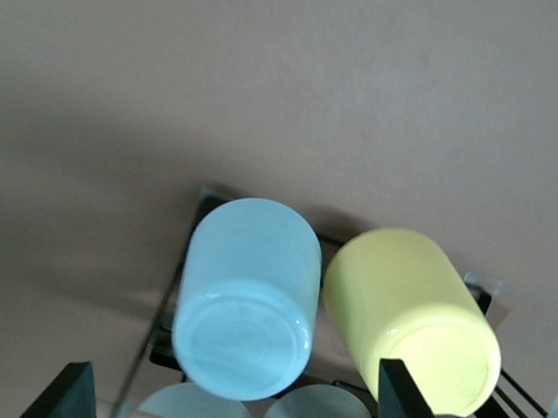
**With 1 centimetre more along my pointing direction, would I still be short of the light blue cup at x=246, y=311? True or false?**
True

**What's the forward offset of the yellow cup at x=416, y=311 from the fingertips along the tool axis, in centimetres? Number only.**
3.4

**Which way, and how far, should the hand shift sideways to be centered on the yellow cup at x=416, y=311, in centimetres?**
7.1 to the right

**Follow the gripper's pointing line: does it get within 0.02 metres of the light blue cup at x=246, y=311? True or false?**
True

